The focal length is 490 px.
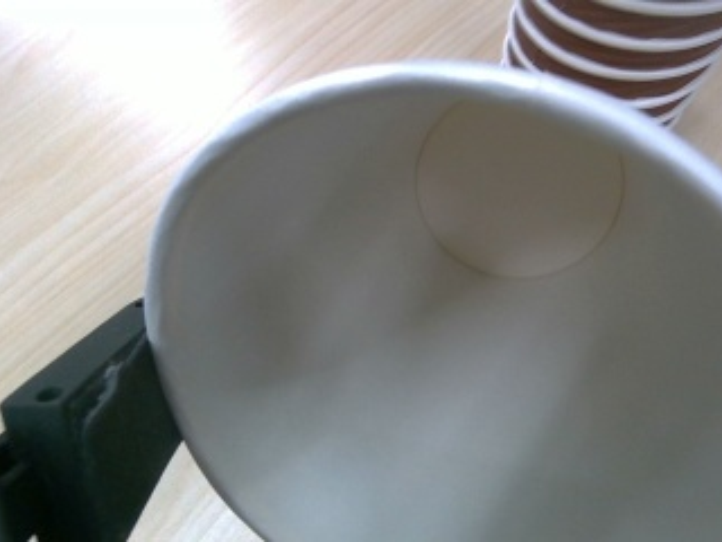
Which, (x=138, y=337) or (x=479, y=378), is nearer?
(x=138, y=337)

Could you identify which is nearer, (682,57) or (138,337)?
(138,337)

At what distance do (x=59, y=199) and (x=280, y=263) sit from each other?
0.220m

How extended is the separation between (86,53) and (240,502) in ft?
0.983

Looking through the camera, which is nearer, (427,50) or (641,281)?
(641,281)

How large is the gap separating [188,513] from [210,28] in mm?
256

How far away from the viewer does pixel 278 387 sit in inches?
3.13

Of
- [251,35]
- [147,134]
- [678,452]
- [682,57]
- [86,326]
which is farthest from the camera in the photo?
[251,35]

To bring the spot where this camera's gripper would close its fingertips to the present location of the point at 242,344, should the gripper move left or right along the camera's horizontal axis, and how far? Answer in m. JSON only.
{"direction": "left", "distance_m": 0.033}

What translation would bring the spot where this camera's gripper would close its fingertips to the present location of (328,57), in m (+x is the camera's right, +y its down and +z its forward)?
(-0.033, -0.126, 0.161)

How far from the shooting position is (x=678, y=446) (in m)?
0.063

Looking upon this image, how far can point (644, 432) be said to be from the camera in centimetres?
6.8

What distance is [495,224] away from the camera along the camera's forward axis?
98 millimetres

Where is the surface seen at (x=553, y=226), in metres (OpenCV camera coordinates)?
(0.038, -0.009, 0.094)

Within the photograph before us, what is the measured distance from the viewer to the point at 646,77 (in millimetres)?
175

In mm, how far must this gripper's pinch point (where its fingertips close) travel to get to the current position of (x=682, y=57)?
143

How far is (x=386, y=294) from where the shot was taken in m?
0.093

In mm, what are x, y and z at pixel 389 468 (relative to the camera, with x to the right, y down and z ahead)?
(5, 33, 83)

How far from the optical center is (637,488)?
0.066m

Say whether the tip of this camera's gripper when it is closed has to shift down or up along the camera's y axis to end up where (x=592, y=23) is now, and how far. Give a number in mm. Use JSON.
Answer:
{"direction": "up", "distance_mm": 94}

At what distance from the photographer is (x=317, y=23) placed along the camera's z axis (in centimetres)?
28.6

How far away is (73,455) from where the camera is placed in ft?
0.175

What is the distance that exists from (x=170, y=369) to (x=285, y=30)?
268mm

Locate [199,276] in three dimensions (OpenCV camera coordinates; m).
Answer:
(-0.020, 0.001, 0.064)

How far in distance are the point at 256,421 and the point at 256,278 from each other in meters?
0.022

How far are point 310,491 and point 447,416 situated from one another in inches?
1.05

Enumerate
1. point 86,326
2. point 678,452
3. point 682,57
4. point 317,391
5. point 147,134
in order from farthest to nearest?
point 147,134 → point 86,326 → point 682,57 → point 317,391 → point 678,452
